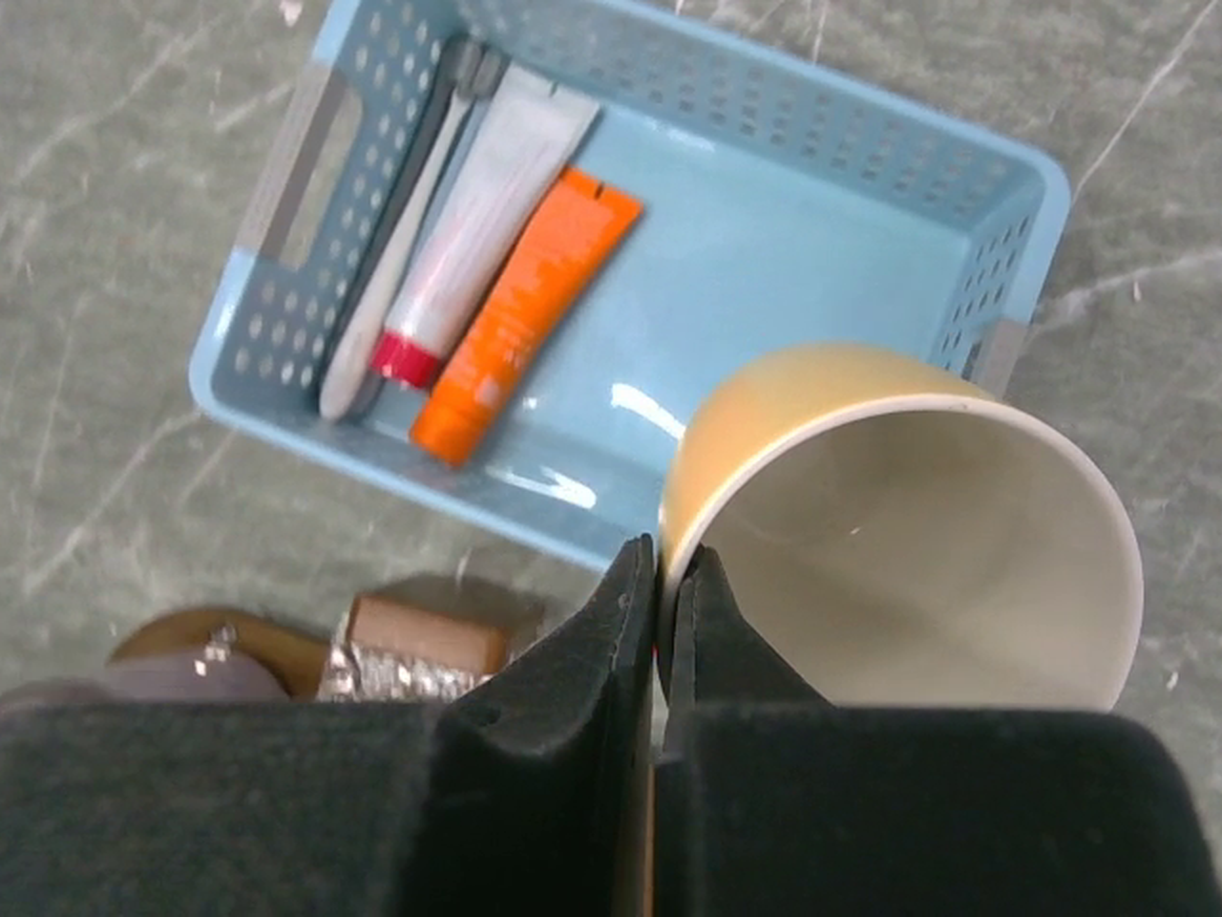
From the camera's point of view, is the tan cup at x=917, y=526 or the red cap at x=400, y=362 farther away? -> The red cap.
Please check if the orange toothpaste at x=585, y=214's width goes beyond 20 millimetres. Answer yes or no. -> Yes.
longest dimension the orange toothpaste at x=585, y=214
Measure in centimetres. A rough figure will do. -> 15 centimetres.
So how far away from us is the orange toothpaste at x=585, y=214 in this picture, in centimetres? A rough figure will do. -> 39 centimetres.
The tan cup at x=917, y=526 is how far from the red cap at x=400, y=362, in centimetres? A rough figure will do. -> 27 centimetres.
